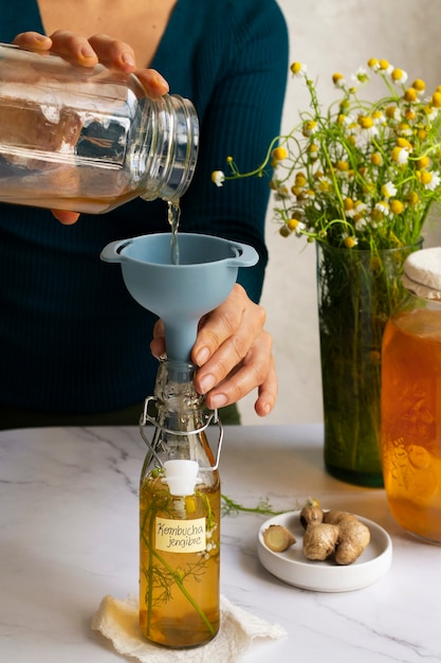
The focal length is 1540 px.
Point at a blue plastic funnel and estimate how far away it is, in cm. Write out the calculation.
Location: (180, 280)
Edges: (102, 258), (234, 283)
Size in pixels = √((234 - 102)² + (283 - 258)²) = 134 px
Real size ≈ 9.4 cm
Distance = focal length × real size / size in pixels = 1540 × 9.4 / 134 = 108.0 cm
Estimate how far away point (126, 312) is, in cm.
162.1
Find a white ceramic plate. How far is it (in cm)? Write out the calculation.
Location: (327, 569)
Edges: (257, 553), (389, 566)
Size in pixels = √((389 - 257)² + (566 - 553)²) = 133 px
Real size ≈ 10.2 cm
Distance = focal length × real size / size in pixels = 1540 × 10.2 / 133 = 118.1 cm
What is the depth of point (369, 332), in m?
1.323
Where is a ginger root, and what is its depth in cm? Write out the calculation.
Location: (336, 538)
Edges: (304, 541), (369, 534)
Size in pixels = √((369 - 304)² + (541 - 534)²) = 65 px
Real size ≈ 5.1 cm
Distance = focal length × real size / size in pixels = 1540 × 5.1 / 65 = 120.8 cm
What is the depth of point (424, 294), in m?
1.229
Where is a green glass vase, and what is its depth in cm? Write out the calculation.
Location: (355, 353)
Edges: (349, 482), (360, 251)
Size in pixels = √((360 - 349)² + (482 - 251)²) = 231 px
Real size ≈ 20.0 cm
Distance = focal length × real size / size in pixels = 1540 × 20.0 / 231 = 133.3 cm
